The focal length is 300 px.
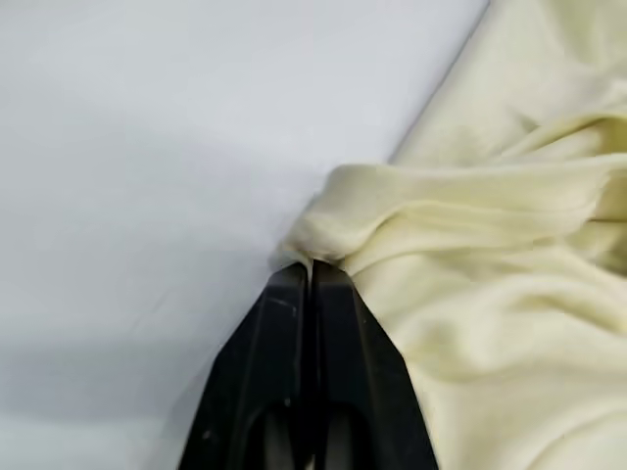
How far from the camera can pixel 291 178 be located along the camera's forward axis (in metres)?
0.098

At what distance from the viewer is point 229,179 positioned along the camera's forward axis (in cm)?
9.7

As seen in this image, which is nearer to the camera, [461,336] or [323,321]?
[323,321]

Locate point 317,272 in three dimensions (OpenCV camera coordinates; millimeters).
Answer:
(1, 5, 75)

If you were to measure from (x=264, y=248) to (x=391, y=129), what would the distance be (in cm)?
6.7

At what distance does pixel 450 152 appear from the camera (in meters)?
0.112

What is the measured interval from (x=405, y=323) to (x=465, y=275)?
2.9 centimetres

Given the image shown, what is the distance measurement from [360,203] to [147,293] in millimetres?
67

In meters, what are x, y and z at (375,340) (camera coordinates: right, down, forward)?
(0.013, 0.019, 0.064)

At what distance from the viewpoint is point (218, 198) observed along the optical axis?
0.095 meters

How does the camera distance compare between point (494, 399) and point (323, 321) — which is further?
point (494, 399)

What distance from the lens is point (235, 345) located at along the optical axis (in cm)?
6.2

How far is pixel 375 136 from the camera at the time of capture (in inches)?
4.33

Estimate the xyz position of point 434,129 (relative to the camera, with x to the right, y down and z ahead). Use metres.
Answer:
(0.047, -0.047, 0.115)

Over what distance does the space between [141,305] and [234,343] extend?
0.038 metres

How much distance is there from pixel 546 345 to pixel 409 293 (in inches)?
1.93

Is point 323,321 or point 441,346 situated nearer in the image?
point 323,321

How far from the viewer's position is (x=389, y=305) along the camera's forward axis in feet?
0.297

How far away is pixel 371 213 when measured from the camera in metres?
0.089

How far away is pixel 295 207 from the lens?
3.84 inches

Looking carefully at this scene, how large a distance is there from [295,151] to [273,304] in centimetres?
5.8
